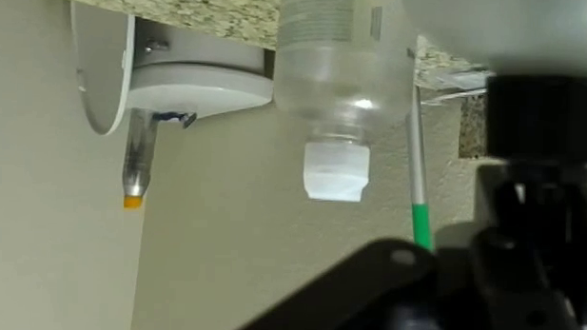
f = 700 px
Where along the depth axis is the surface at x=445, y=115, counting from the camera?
The surface at x=445, y=115 is at a depth of 84.5 cm.

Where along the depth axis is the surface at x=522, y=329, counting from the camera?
The surface at x=522, y=329 is at a depth of 9.2 cm.

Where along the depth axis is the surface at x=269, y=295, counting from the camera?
The surface at x=269, y=295 is at a depth of 121.7 cm.

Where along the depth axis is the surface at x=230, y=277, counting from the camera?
The surface at x=230, y=277 is at a depth of 135.5 cm.

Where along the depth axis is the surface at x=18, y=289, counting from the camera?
The surface at x=18, y=289 is at a depth of 164.0 cm.

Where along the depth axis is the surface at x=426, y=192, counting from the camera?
The surface at x=426, y=192 is at a depth of 81.8 cm.

